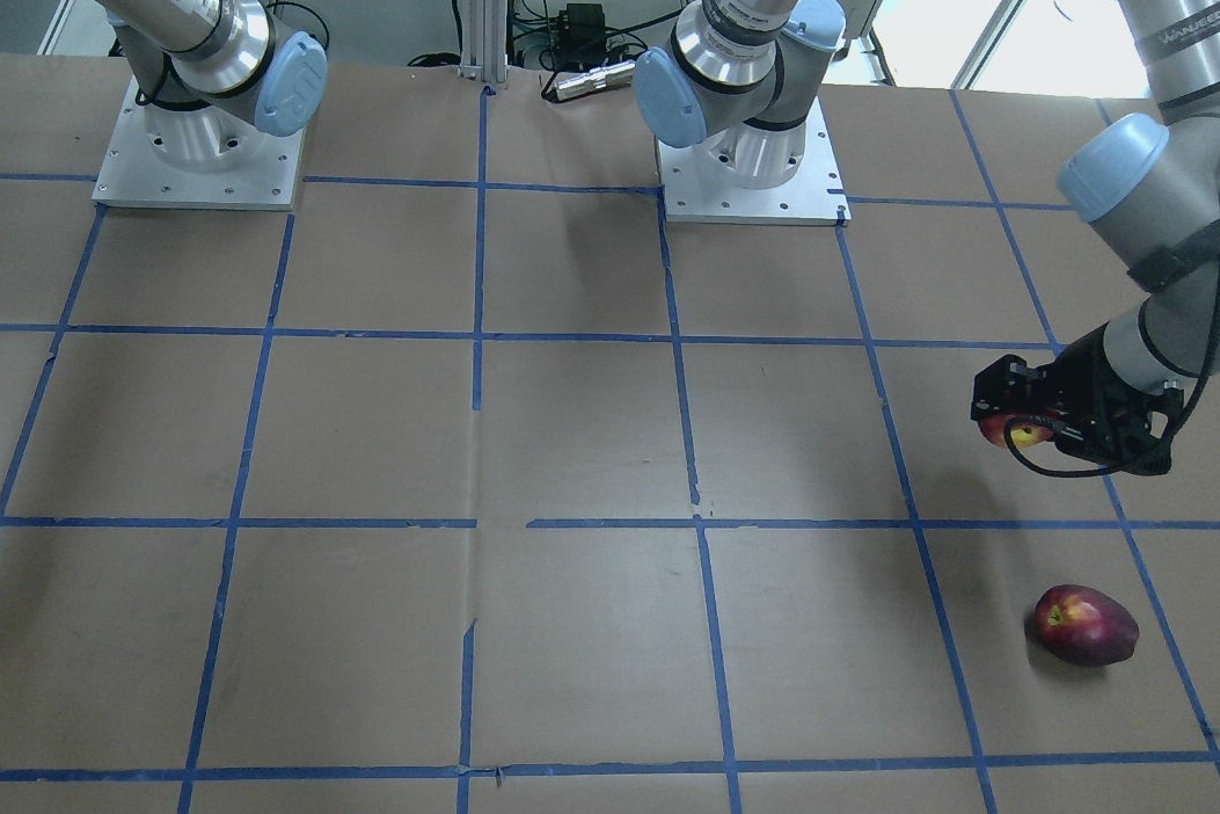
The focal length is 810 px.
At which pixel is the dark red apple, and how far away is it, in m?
(1086, 625), 0.761 m
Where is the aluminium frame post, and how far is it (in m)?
(483, 1), 1.086 m
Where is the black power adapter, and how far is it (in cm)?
(581, 24), 223.3 cm
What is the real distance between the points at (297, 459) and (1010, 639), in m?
0.765
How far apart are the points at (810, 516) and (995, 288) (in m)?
0.437
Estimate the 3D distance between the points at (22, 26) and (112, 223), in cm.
195.9
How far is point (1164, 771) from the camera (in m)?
0.763
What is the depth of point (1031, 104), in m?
1.220
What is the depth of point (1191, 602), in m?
0.847
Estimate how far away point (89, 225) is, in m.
1.033
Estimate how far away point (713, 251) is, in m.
1.049
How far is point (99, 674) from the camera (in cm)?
76.5
